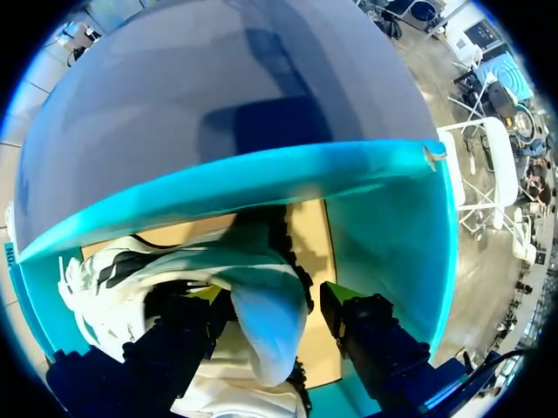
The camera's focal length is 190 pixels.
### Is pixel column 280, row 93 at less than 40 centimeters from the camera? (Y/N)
Y

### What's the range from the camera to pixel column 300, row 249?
Estimated at 17.8 centimeters.

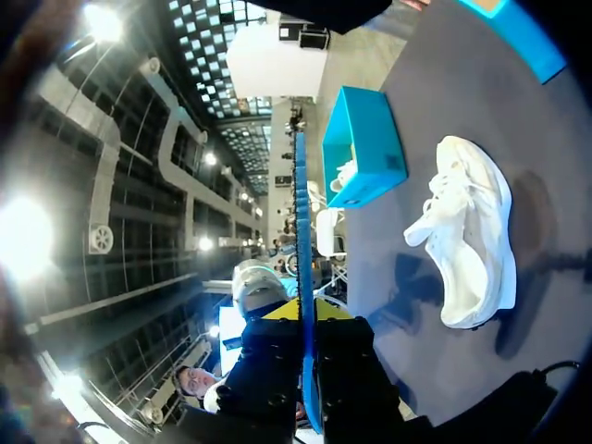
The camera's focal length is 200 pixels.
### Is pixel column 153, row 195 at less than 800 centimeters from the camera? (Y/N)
Y

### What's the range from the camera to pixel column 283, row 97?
Estimated at 595.1 centimeters.

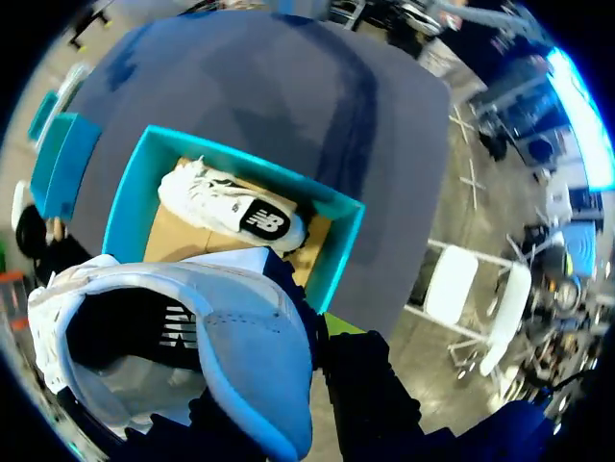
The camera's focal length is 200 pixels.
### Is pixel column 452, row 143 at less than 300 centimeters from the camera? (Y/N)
Y

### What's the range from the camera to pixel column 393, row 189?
Estimated at 41.4 centimeters.

